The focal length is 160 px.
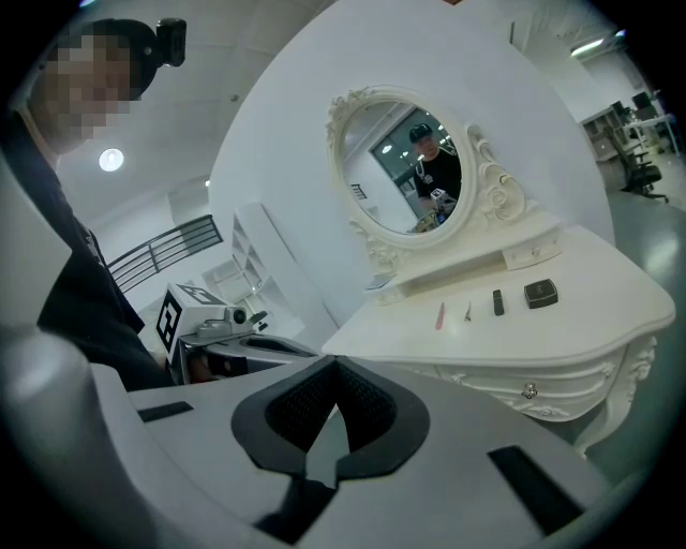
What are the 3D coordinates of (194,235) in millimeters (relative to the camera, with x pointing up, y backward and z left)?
(837, -2618, 3023)

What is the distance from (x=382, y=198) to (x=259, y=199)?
3.682 ft

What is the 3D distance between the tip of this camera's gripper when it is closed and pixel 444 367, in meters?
0.340

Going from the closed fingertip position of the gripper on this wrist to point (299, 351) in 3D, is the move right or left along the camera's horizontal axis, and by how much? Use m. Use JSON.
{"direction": "left", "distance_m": 0.033}

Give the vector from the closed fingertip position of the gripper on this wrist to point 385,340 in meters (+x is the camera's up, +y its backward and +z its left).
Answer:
(-0.142, -0.354, -0.140)

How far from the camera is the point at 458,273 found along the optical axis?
535 millimetres

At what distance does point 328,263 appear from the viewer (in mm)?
1072

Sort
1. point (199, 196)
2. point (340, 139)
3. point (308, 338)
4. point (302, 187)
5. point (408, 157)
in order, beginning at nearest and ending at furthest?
1. point (408, 157)
2. point (340, 139)
3. point (302, 187)
4. point (308, 338)
5. point (199, 196)

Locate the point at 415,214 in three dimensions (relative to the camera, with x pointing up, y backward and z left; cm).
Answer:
(24.2, -59.0, -29.4)

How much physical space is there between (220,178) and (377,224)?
225.2 cm

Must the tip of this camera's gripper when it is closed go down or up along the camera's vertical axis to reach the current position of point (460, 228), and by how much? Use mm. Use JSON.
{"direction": "up", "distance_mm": 215}

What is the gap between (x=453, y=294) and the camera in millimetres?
448

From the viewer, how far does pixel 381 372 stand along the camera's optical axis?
8.1 cm

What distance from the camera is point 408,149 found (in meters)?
0.483

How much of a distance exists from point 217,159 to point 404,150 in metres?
2.344

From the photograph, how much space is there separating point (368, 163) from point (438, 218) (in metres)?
0.368

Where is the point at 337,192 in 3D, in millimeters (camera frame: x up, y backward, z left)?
(395, -717, 20)

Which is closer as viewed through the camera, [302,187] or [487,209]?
[487,209]

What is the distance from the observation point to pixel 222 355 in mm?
109

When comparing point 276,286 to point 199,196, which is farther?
point 199,196

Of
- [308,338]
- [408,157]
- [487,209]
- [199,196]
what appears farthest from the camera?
[199,196]

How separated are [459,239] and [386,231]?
29.3 centimetres

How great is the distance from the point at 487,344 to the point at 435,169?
556mm

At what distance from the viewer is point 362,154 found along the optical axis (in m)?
0.593

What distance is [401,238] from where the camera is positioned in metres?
0.632

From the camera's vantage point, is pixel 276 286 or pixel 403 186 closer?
pixel 403 186

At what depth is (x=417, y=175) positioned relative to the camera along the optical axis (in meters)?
0.515
